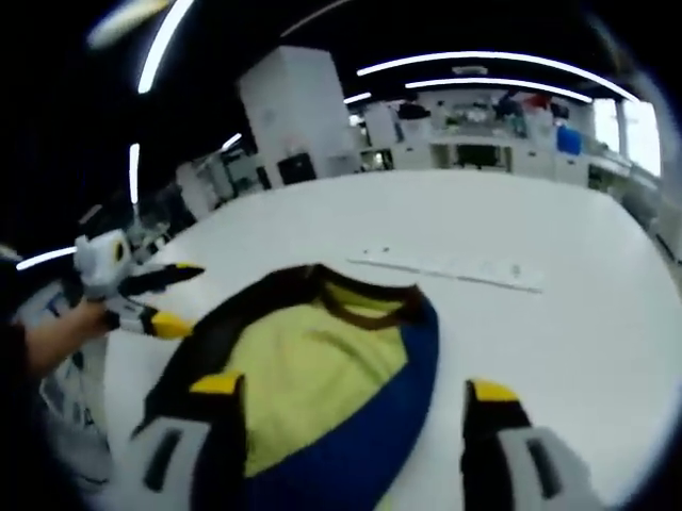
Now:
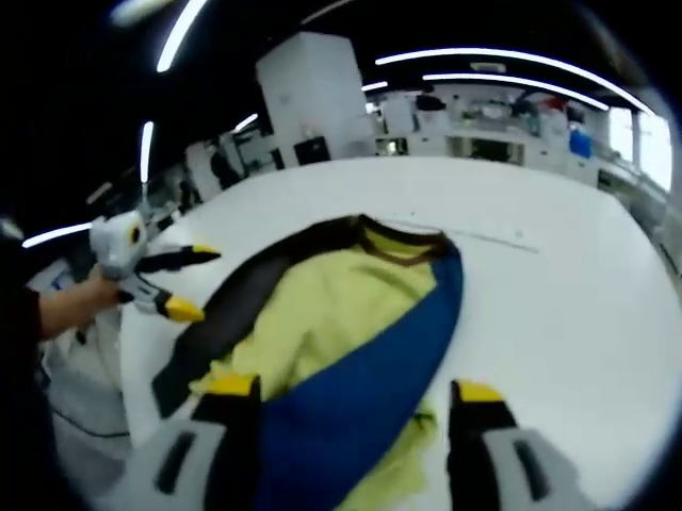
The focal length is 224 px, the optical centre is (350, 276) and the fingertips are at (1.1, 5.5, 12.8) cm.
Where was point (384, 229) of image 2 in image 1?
[346, 281]
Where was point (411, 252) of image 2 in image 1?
[379, 309]
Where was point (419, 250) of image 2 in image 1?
[387, 307]
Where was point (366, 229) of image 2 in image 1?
[325, 281]
